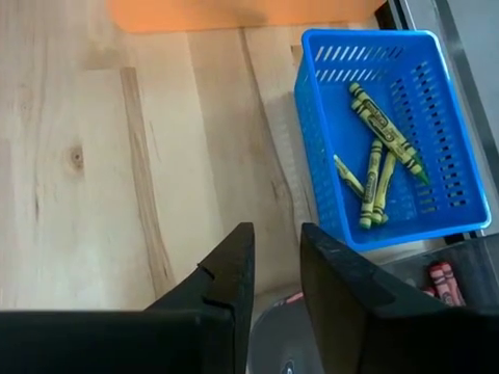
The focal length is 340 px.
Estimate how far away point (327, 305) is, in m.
0.081
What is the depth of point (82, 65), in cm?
25.0
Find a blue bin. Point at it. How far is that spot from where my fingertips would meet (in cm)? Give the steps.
Where the fingertips would meet: at (284, 242), depth ≈ 10.9 cm
Blue bin: at (462, 178), depth ≈ 24.5 cm
Ahead = object depth - fingertip depth = 24.5 - 10.9 = 13.6 cm
Right of the fingertips ≈ 14.3 cm
Down from the fingertips ≈ -2.3 cm
Total distance = sqrt(ahead^2 + right^2 + down^2) = sqrt(13.6^2 + 14.3^2 + (-2.3)^2) = 19.9 cm
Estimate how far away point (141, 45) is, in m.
0.264
